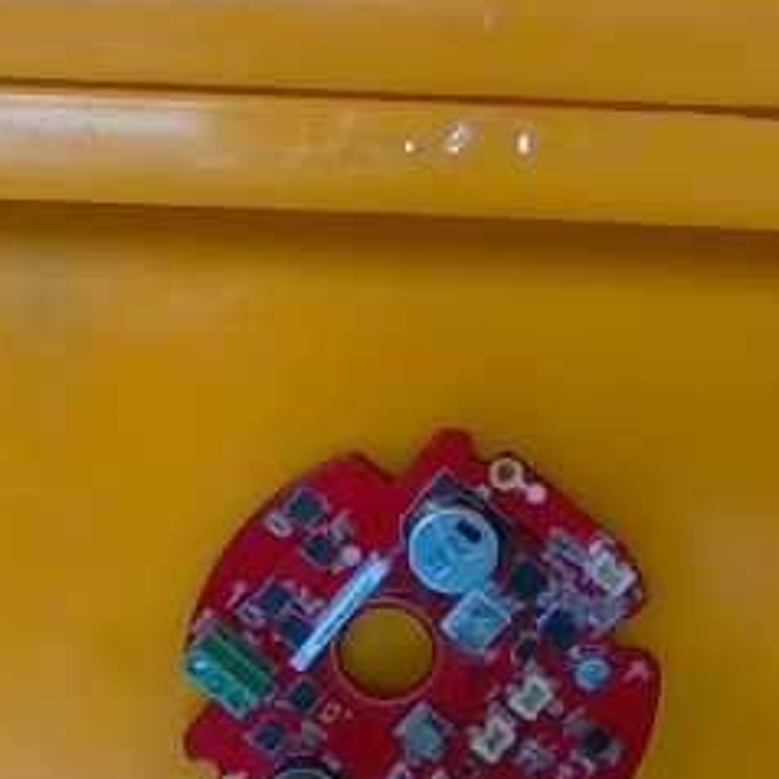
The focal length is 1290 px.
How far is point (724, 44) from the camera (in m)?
0.173
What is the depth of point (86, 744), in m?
0.266
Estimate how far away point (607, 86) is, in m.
0.174
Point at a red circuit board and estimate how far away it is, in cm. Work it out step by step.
Location: (525, 711)
Edge pixels: (338, 778), (564, 498)
Size in the image = √((564 - 338)² + (778 - 498)²) = 360 px
True size ≈ 7.2 cm
Depth = focal length × true size / size in the image = 1290 × 7.2 / 360 = 25.8 cm
